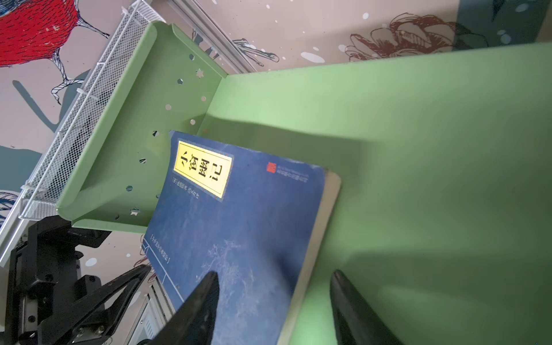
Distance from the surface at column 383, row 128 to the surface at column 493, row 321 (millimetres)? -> 84 millimetres
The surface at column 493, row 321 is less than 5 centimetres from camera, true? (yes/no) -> no
